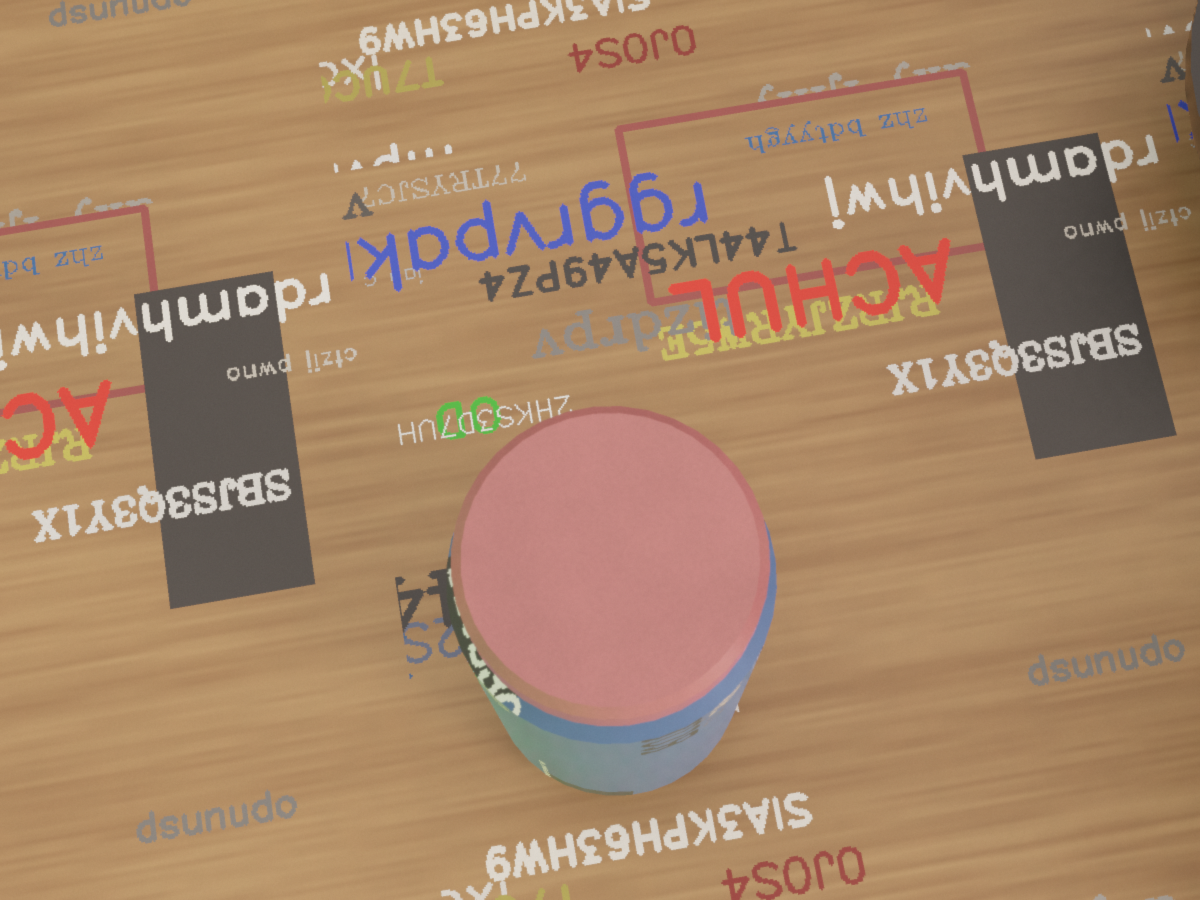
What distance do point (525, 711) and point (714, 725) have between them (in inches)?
2.33

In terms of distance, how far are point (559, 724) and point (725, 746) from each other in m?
0.140

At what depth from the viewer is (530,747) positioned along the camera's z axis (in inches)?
16.89

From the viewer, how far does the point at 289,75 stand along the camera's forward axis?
545mm

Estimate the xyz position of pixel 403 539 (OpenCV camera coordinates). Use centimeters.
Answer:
(-5.3, 2.4, 51.0)

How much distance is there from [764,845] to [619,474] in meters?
0.168

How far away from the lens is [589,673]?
1.138 feet

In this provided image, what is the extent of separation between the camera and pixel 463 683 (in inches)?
19.66

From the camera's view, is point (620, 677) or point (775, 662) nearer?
point (620, 677)

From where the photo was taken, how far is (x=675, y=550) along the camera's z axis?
0.352 m

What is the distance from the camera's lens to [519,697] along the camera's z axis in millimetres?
363

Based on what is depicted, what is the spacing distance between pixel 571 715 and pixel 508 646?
1.7 centimetres

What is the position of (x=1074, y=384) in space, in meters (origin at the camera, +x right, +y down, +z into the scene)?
(0.130, -0.018, 0.518)

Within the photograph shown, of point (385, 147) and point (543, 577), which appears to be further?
point (385, 147)

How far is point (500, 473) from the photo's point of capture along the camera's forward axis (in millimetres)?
357

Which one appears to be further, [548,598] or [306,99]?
[306,99]

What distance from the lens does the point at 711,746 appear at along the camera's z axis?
466mm
